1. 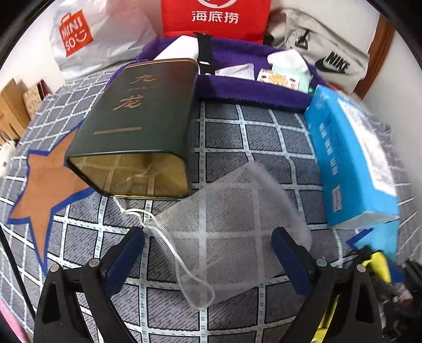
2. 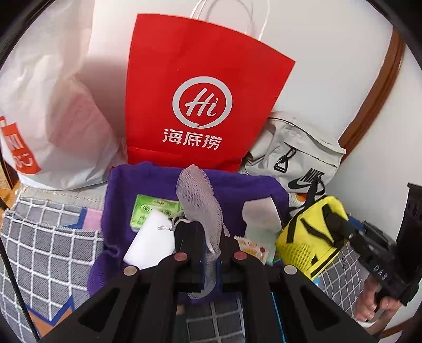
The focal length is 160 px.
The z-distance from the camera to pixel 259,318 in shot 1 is 8.6 cm.
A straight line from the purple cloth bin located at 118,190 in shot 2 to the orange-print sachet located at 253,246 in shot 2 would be 23.4 cm long.
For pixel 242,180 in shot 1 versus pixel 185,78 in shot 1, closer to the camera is pixel 185,78 in shot 1.
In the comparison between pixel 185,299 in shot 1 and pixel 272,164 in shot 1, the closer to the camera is pixel 185,299 in shot 1.
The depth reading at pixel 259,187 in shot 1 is 13.2 cm.
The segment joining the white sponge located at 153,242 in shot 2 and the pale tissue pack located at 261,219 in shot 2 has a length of 17.7 cm.
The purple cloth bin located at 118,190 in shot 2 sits 22.8 cm from the camera.
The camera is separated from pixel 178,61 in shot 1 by 11.6 cm.
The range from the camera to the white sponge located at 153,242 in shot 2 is 17.8 cm.
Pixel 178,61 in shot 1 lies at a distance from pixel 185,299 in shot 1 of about 19.5 cm.
